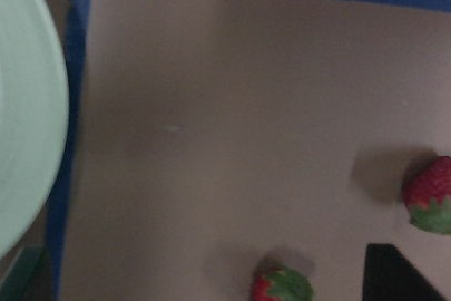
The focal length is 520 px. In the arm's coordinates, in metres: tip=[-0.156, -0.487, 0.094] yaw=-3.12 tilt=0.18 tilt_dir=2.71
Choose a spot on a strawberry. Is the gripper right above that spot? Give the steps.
Strawberry: pixel (438, 197)
Where the gripper would land: (165, 158)
Error right in the picture ≈ 0.133 m
Error up in the picture ≈ -0.022 m
Picture right, in the arm's axes = (cos(yaw), sin(yaw)) = (cos(-3.12), sin(-3.12)) = (-1.000, -0.022)
Picture up, in the arm's axes = (-sin(yaw), cos(yaw)) = (0.022, -1.000)
Move = error right × picture right + error up × picture up = 0.133 × (-1.000, -0.022) + (-0.022) × (0.022, -1.000) = (-0.133, 0.019) m
New position = tip + move = (-0.156, -0.487) + (-0.133, 0.019) = (-0.289, -0.468) m
Distance to move = √((-0.133)² + 0.019²) = 0.134 m
Lined up (within 0.02 m)? 0.134 ≥ 0.02, so no
